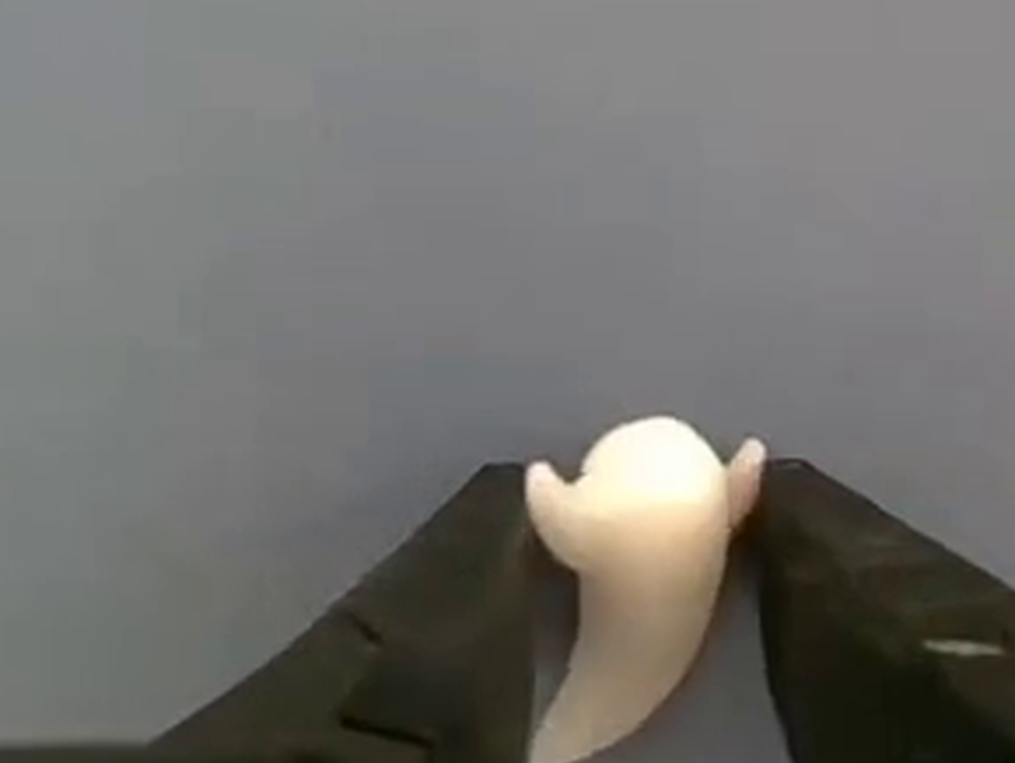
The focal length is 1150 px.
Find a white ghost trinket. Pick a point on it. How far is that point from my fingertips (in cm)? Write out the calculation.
Where the fingertips would meet: pixel (641, 544), depth ≈ 10.9 cm
White ghost trinket: pixel (635, 589), depth ≈ 10.2 cm
Forward = object depth - fingertip depth = 10.2 - 10.9 = -0.7 cm
Right of the fingertips ≈ -0.1 cm
Down from the fingertips ≈ 0.3 cm
Total distance = sqrt(forward^2 + right^2 + down^2) = sqrt((-0.7)^2 + (-0.1)^2 + 0.3^2) = 0.8 cm
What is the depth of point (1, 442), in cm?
11.0
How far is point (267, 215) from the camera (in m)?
0.111
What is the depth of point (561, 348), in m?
0.111
